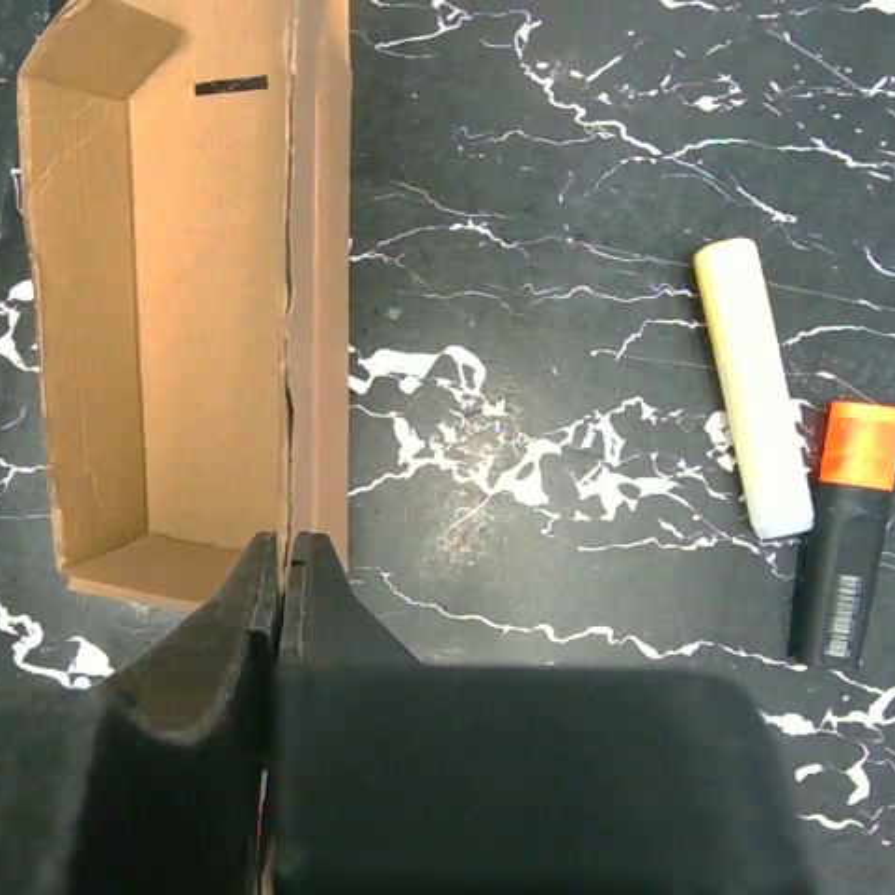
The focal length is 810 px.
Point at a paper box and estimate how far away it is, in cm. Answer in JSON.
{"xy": [183, 94], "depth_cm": 28.0}
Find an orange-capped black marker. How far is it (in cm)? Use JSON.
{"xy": [854, 489], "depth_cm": 31.0}
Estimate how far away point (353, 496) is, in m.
0.34
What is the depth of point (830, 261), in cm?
32.8
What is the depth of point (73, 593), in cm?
34.1
